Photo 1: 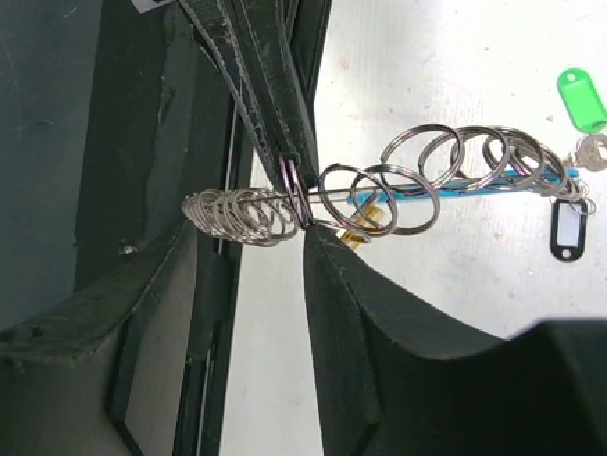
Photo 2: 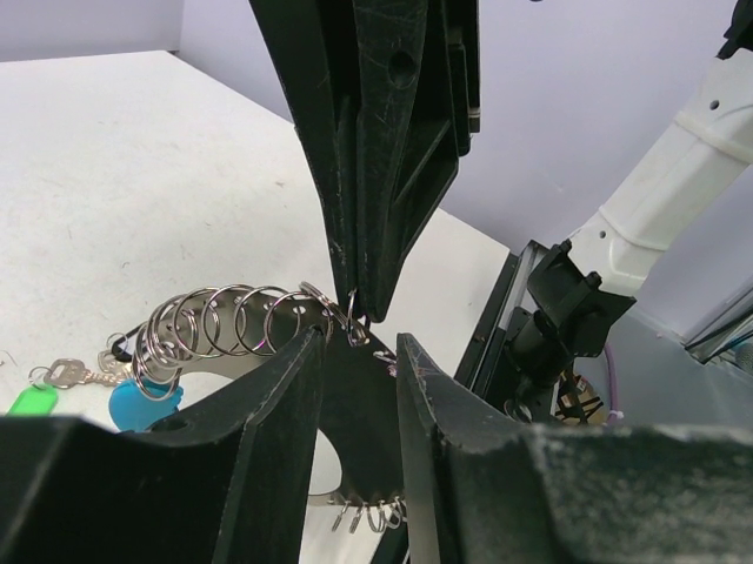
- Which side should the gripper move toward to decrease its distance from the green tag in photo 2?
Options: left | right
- left
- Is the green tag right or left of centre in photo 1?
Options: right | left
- right
